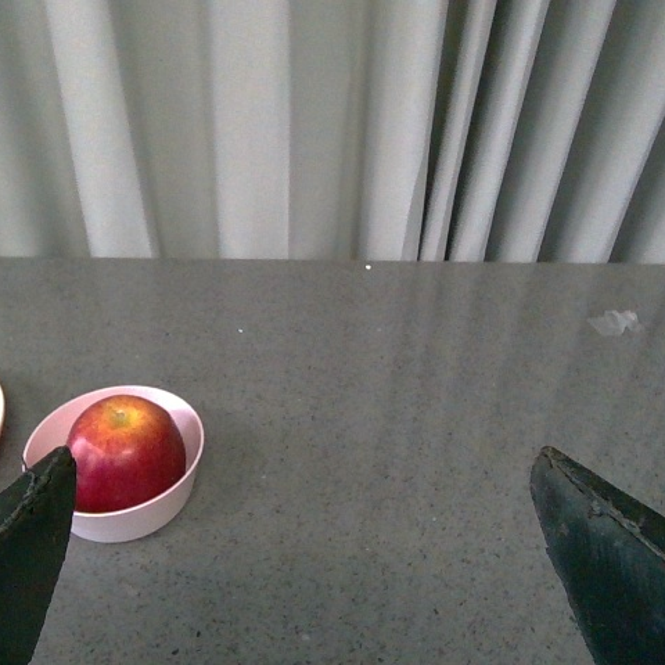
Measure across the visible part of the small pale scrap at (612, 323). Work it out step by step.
Physical size ≈ 5.6 cm
Edge pixels: (589, 323), (640, 323)
Size in the image = 640 - 589 = 51 px
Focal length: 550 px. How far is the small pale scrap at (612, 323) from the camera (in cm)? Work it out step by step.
Depth = focal length · physical size / size in the image = 550 · 5.6 / 51 = 60.4 cm
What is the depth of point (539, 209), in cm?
64.9
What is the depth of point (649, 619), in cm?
7.4
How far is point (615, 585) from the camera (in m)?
0.079
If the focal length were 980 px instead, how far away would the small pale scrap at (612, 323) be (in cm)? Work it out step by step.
Depth = focal length · physical size / size in the image = 980 · 5.6 / 51 = 107.6 cm
